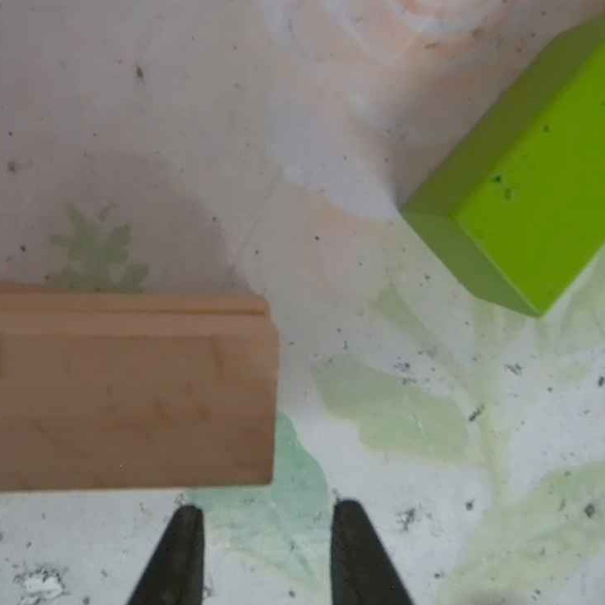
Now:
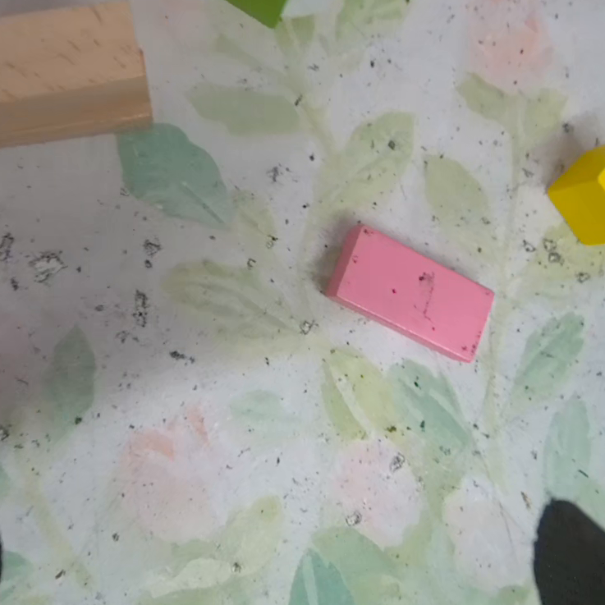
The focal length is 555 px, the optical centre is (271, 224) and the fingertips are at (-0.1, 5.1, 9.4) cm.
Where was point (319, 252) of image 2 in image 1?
out of view
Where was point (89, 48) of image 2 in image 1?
[186, 420]
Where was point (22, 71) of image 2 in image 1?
[58, 442]
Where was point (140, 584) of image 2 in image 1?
out of view
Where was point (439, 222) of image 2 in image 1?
out of view
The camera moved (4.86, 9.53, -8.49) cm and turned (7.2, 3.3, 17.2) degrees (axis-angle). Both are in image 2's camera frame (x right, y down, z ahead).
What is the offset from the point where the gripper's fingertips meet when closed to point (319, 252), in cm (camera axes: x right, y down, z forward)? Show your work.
In image 1: out of view, so can't triangulate
Depth by eye ≈ 22.2 cm
Right of the camera = (x - centre x) * depth / focal length = (319 - 271) * 22.2 / 555 = 1.9 cm
Down from the camera = (y - centre y) * depth / focal length = (252 - 224) * 22.2 / 555 = 1.1 cm
From the fingertips = (right, down, depth) - fingertips = (1.9, 1.1, 22.2) - (-0.1, 5.1, 9.4) = (2.0, -4.0, 12.8) cm
Between the fingers? no
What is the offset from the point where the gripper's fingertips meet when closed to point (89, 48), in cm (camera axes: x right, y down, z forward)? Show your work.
In image 1: (186, 420)
Lens distortion: small
Corrected for the turn = (186, 420) rotated by (-7.2, -3.3, -17.2) degrees = (225, 526)
Parallax in y = 526 - 48 = 478 px
Pixels from centre = 526 - 224 = 302 px
Depth = (focal length * move down - pixels from centre * move ahead) / parallax = (555 * 9.53 - 302 * (-8.49)) / 478 = (5289.15 - (-2563.98)) / 478 = 7853.13 / 478 = 16.4 cm
Right of the camera ≈ -5.4 cm
Down from the camera ≈ -4.9 cm
From the fingertips = (right, down, depth) - fingertips = (-5.4, -4.9, 16.4) - (-0.1, 5.1, 9.4) = (-5.3, -10.0, 7.0) cm
Between the fingers? no
